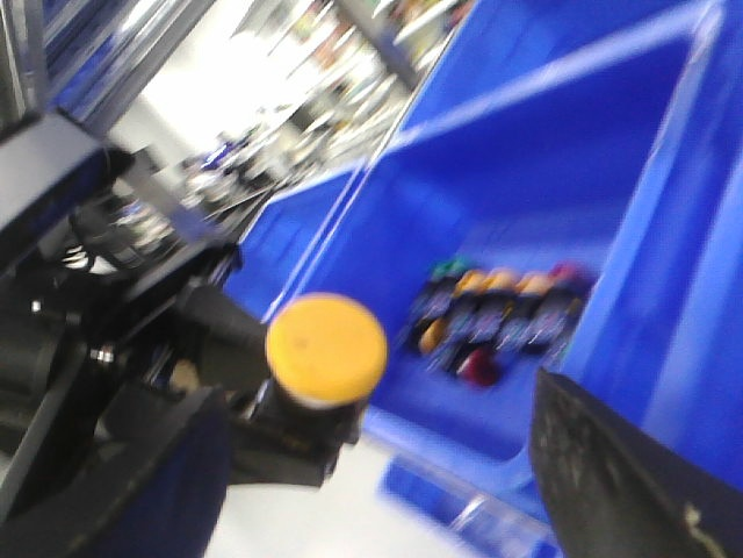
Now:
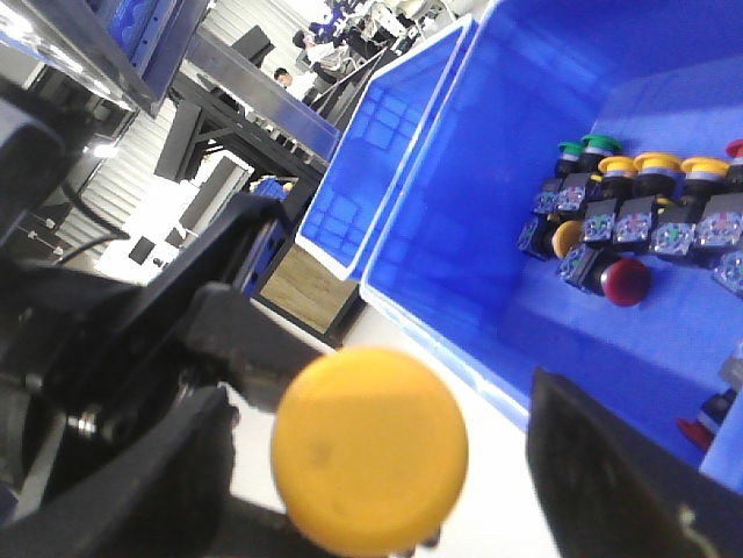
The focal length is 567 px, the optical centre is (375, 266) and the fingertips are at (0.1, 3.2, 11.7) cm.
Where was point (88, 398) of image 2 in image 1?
[106, 337]
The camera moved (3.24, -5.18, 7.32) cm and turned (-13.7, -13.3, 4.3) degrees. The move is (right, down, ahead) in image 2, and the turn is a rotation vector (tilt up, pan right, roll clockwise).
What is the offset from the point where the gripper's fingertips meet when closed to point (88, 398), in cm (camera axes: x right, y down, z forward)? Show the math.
Match in image 1: (106, 337)
Lens distortion: small
Corrected for the turn = (106, 337) rotated by (13.7, 13.3, -4.3) degrees = (255, 214)
Shift in y = 214 - 398 = -184 px
Pixels from centre = 214 - 266 = -52 px
Depth = (focal length · move down - pixels from centre · move ahead) / shift = (567 · (-5.18) - (-52) · 7.32) / (-184) = (-2937.06 - (-380.64)) / (-184) = -2556.42 / (-184) = 13.9 cm
Right of the camera = (x - centre x) · depth / focal length = (88 - 375) · 13.9 / 567 = -7.0 cm
Down from the camera = (y - centre y) · depth / focal length = (398 - 266) · 13.9 / 567 = 3.2 cm
From the fingertips = (right, down, depth) - fingertips = (-7.0, 3.2, 13.9) - (0.1, 3.2, 11.7) = (-7.1, 0.0, 2.2) cm
Between the fingers? no
